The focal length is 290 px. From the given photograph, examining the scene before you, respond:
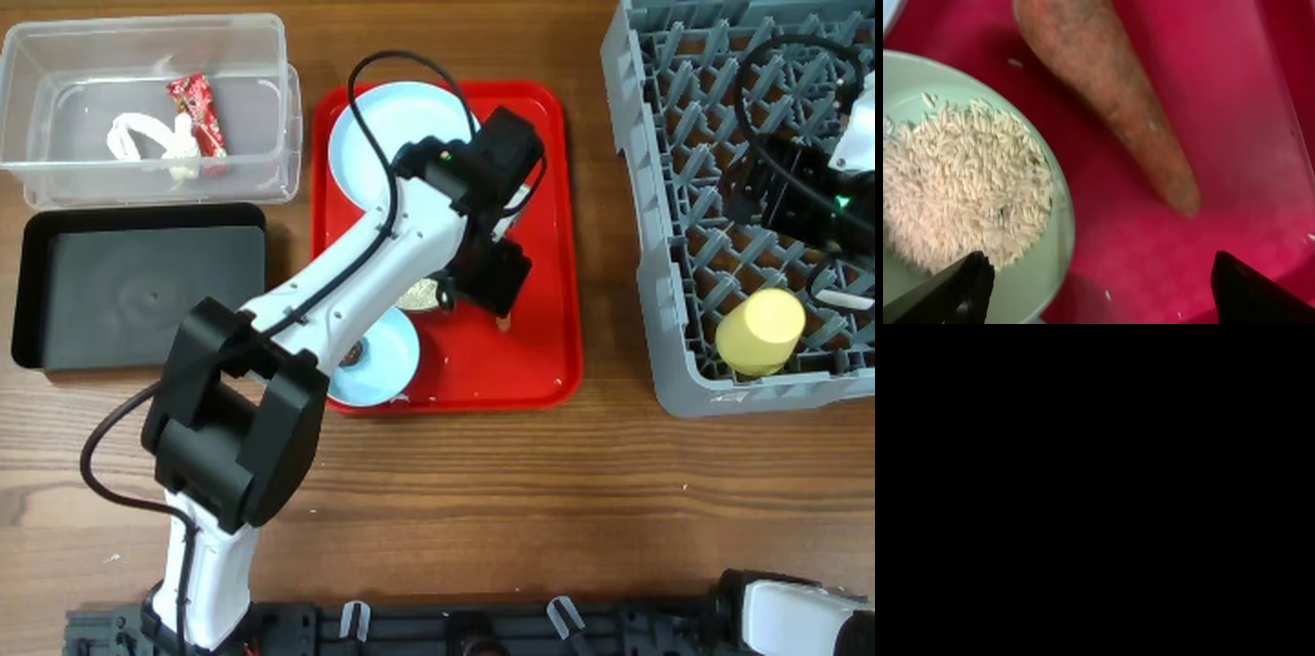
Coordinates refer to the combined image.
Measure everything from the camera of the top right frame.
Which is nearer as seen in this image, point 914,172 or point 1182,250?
point 914,172

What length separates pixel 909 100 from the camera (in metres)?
0.125

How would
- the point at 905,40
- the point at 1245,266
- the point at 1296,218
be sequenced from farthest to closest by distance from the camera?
the point at 1296,218, the point at 905,40, the point at 1245,266

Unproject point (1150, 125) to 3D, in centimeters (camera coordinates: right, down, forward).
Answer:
(2.1, -1.5, 12.1)

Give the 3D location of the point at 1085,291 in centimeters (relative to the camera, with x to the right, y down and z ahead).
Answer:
(-0.8, 7.8, 17.5)

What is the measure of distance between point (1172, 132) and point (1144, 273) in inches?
3.58

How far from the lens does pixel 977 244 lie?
142 mm

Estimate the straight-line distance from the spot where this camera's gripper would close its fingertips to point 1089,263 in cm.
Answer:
7.7

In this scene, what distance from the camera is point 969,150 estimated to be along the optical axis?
0.131 meters

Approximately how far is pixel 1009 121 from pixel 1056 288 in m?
0.074

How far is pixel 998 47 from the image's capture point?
130mm

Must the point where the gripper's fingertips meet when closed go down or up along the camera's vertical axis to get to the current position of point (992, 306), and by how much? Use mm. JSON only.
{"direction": "down", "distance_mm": 33}

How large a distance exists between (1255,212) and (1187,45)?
10.0 cm

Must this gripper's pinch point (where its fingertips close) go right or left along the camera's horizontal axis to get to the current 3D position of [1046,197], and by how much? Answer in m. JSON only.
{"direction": "left", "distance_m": 0.025}

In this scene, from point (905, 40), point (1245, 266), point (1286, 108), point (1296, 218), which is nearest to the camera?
point (1245, 266)

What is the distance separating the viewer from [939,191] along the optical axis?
0.440 feet

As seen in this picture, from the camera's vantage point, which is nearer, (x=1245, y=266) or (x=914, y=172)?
(x=1245, y=266)

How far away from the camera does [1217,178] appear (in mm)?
155

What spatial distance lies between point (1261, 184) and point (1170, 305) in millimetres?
93

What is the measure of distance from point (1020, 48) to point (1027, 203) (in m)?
0.071

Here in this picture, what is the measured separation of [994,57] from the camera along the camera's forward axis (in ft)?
0.430

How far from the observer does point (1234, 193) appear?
159 mm

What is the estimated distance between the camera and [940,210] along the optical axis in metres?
0.136

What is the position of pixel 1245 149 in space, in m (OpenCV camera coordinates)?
(0.076, -0.006, 0.151)

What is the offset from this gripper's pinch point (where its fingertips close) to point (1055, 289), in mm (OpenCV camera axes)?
(-17, 16, 19)

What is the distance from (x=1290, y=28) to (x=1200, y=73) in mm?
42
